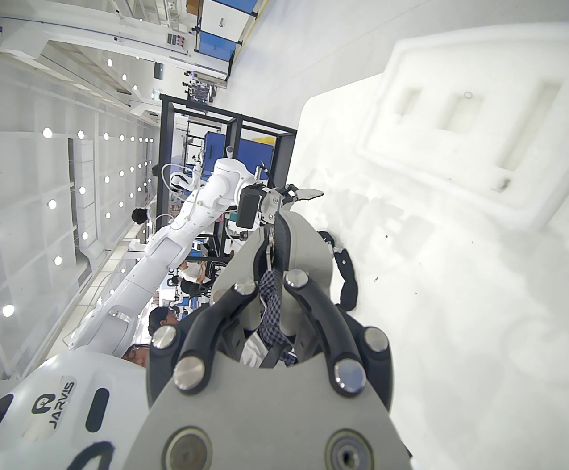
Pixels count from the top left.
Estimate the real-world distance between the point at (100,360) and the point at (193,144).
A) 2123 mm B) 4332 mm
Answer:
B
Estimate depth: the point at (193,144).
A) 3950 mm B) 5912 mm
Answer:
A
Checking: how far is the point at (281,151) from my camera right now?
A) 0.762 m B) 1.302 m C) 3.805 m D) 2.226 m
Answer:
B
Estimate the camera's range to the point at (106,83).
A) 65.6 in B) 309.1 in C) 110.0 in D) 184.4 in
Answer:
D
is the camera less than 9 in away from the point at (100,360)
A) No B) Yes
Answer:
A
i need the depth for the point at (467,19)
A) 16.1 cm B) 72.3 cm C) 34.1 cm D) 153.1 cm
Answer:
B
